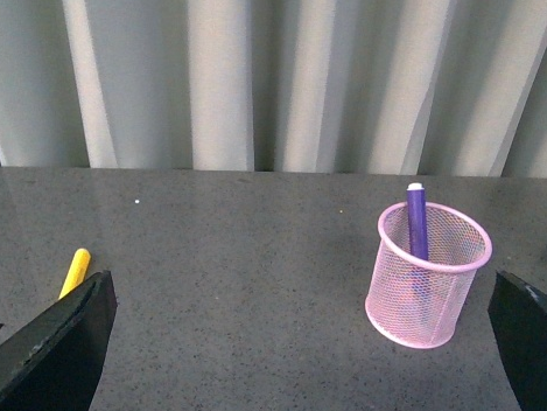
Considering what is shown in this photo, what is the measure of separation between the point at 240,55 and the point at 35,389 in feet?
1.74

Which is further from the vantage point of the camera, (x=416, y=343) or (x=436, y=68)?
(x=436, y=68)

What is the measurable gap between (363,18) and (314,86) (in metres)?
0.10

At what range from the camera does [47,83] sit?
0.60m

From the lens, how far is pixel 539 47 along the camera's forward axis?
566mm

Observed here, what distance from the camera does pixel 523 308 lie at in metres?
0.09

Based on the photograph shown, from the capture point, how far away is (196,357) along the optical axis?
0.39 meters

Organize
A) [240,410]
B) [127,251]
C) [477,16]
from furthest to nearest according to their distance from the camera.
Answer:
[477,16], [127,251], [240,410]

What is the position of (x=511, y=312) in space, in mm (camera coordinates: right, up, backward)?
(48, -21, -95)

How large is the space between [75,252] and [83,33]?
0.26 m

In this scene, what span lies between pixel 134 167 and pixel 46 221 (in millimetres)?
159

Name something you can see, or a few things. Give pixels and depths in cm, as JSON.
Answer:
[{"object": "cup", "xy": [432, 280], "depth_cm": 36.3}, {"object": "yellow marker", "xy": [74, 271], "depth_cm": 44.7}, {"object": "purple pen", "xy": [415, 221], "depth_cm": 40.8}]

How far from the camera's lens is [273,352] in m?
0.40

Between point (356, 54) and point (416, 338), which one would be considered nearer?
point (416, 338)

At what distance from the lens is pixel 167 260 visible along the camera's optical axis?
1.597ft

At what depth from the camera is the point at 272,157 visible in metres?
0.69

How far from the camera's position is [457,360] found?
400 millimetres

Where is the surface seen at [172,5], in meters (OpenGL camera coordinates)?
(-0.125, 0.246, -0.559)
